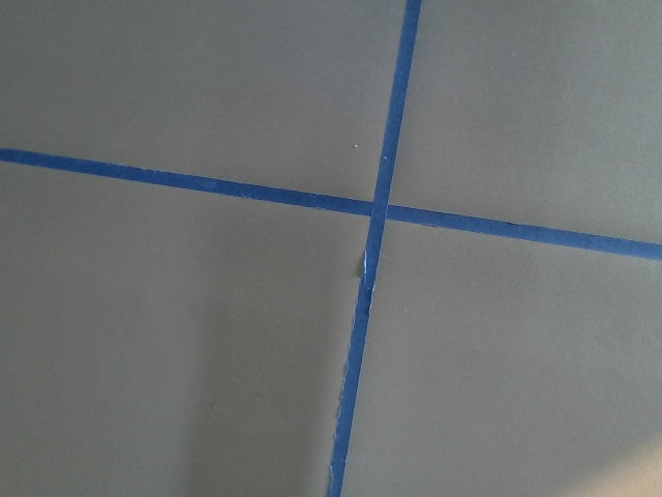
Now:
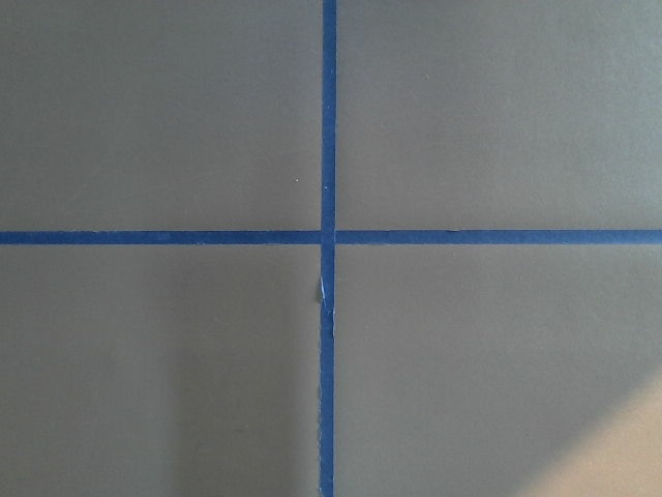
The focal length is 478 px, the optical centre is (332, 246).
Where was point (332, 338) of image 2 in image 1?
[367, 315]
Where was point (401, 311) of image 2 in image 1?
[445, 299]
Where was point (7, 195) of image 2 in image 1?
[60, 118]
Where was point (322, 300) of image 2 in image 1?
[363, 275]
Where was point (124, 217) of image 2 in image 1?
[173, 159]
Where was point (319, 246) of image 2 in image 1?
[368, 219]
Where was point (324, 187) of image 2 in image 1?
[383, 157]
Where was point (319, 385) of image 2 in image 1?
[346, 362]
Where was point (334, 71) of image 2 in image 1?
[414, 35]
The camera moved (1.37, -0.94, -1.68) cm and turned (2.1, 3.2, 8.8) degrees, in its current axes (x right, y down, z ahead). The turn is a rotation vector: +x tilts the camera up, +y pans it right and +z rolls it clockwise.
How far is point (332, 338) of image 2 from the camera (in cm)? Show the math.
Same point in image 1: (367, 315)
Lens distortion: small
Without the rotation = (367, 315) rotated by (-2.1, -3.2, -8.8) degrees = (352, 329)
Disparity in x = 352 - 332 = 20 px
Pixels from centre = 352 - 332 = 20 px
Depth = (focal length * move right - pixels from centre * move ahead) / disparity = (478 * 1.37 - 20 * (-1.68)) / 20 = (654.86 - (-33.6)) / 20 = 688.46 / 20 = 34.4 cm
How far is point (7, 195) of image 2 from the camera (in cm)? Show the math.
Same point in image 1: (60, 118)
Lens distortion: small
Without the rotation = (60, 118) rotated by (-2.1, -3.2, -8.8) degrees = (10, 179)
Disparity in y = 179 - 195 = -16 px
Pixels from centre = 179 - 246 = -67 px
Depth = (focal length * move down - pixels from centre * move ahead) / disparity = (478 * (-0.94) - (-67) * (-1.68)) / (-16) = (-449.32 - 112.56) / (-16) = -561.88 / (-16) = 35.1 cm
